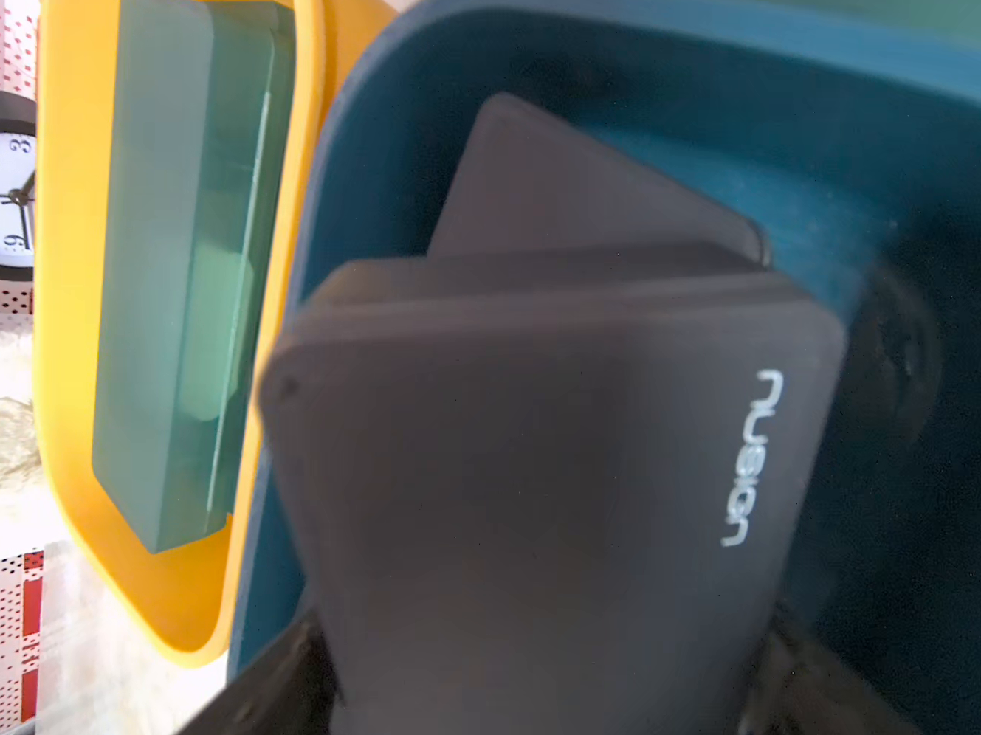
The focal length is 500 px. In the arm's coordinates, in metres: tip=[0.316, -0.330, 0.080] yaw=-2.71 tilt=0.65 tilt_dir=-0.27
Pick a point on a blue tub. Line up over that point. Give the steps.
Blue tub: pixel (973, 457)
Where the gripper would land: (574, 590)
Offset right in the image ≈ 0.075 m
Offset up in the image ≈ 0.026 m
Image right, in the arm's axes = (cos(yaw), sin(yaw)) = (cos(-2.71), sin(-2.71)) = (-0.908, -0.418)
Image up, in the arm's axes = (-sin(yaw), cos(yaw)) = (0.418, -0.908)
Move = offset right * image right + offset up * image up = 0.075 * (-0.908, -0.418) + 0.026 * (0.418, -0.908) = (-0.057, -0.055) m
Goal = tip + move = (0.316, -0.330) + (-0.057, -0.055) = (0.259, -0.385) m
Length of the move = sqrt((-0.057)^2 + (-0.055)^2) = 0.079 m
Lined up before the move (within 0.02 m)? 0.079 >= 0.02, so no
